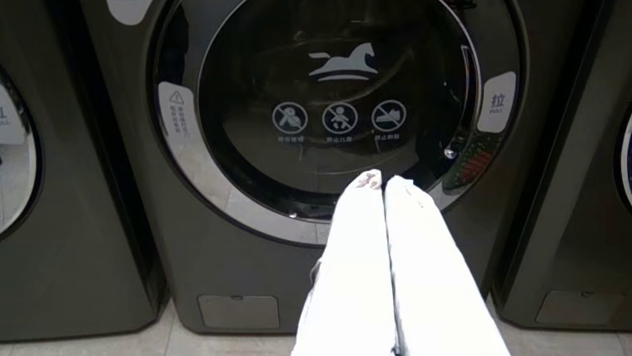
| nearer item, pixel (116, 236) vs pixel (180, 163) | Pixel (180, 163) |
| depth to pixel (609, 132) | 84.7 centimetres |
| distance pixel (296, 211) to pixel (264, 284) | 20.4 centimetres |
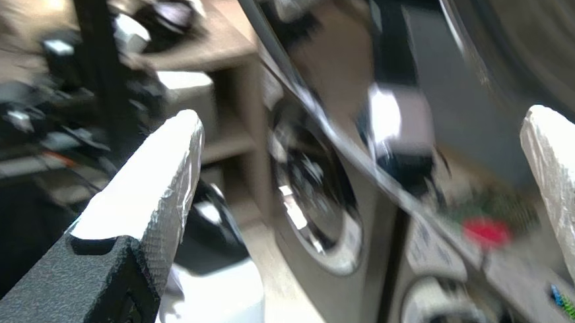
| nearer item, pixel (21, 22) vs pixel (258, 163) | Pixel (21, 22) |
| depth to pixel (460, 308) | 82.1 centimetres |
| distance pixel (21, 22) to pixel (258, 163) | 92.3 centimetres |
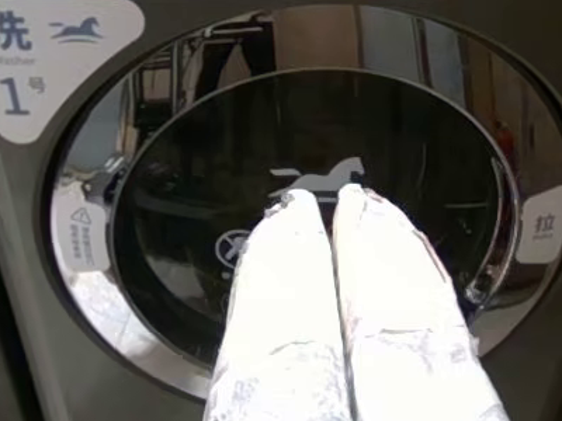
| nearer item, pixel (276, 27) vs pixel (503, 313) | Pixel (276, 27) |
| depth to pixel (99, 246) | 93.7 centimetres |
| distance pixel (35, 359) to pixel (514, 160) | 59.3 centimetres |
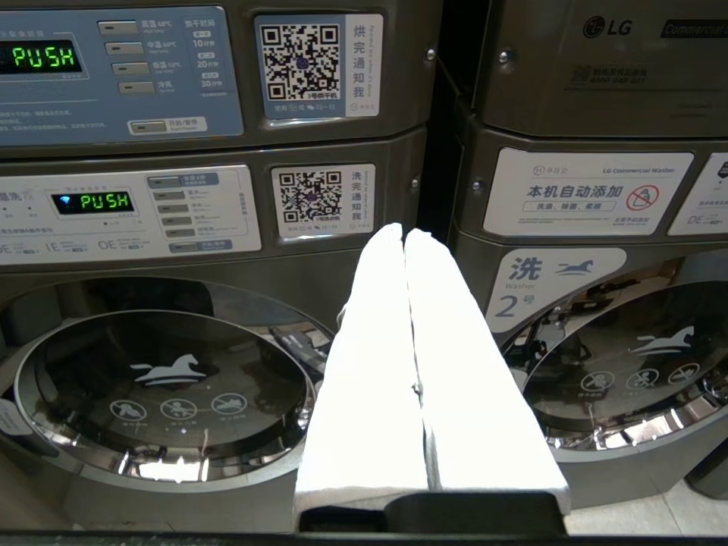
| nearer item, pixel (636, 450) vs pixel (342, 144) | Pixel (342, 144) |
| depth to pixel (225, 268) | 54.5 centimetres |
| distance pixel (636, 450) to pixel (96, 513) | 108.5 centimetres |
